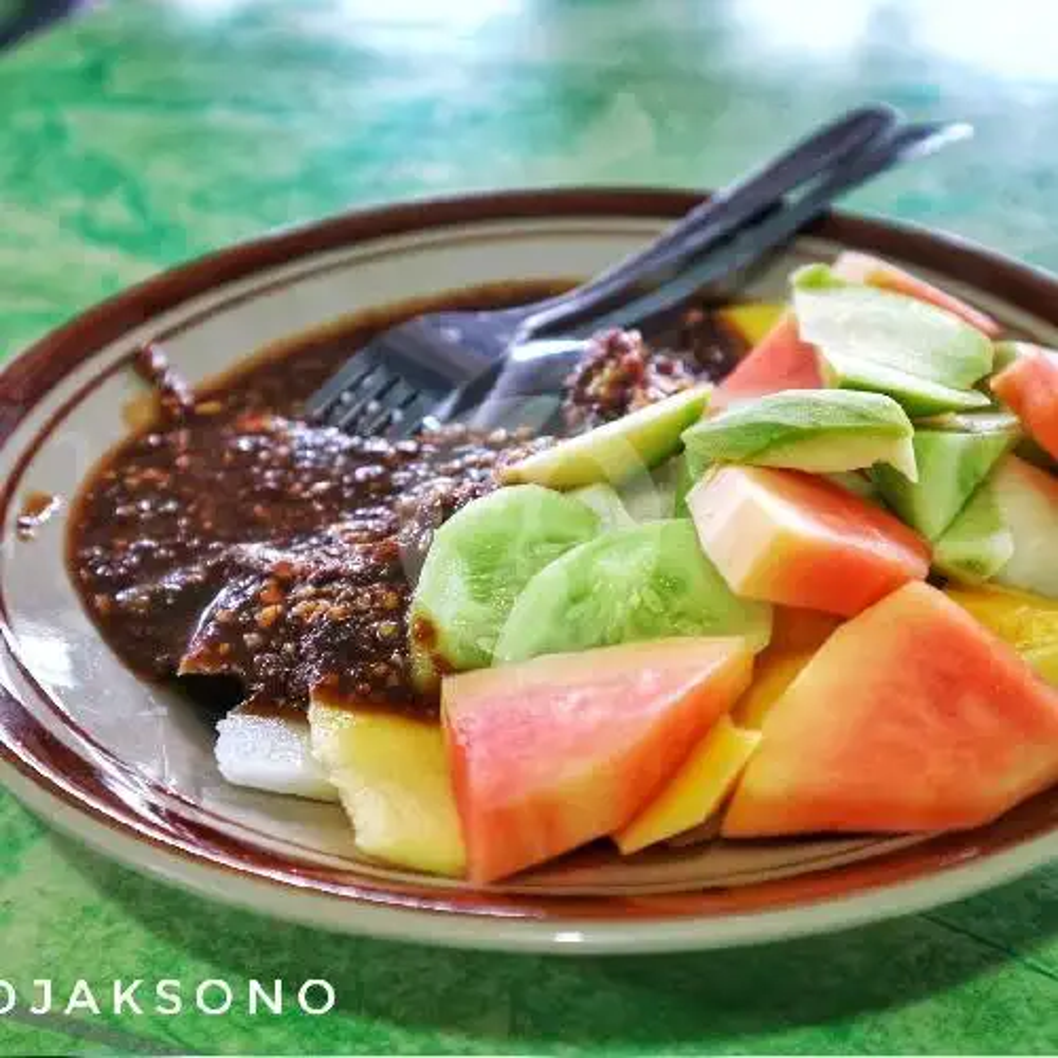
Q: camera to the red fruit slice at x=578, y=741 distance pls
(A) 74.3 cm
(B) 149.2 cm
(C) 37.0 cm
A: C
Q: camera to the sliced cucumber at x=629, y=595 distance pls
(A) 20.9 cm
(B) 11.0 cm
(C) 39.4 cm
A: C
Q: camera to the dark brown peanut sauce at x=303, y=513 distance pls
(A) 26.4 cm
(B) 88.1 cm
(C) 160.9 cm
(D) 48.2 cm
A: D
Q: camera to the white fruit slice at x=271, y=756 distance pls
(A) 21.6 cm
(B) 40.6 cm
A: B
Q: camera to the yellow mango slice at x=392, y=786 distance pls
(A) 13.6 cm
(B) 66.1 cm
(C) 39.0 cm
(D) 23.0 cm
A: C
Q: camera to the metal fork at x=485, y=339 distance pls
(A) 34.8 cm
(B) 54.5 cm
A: B
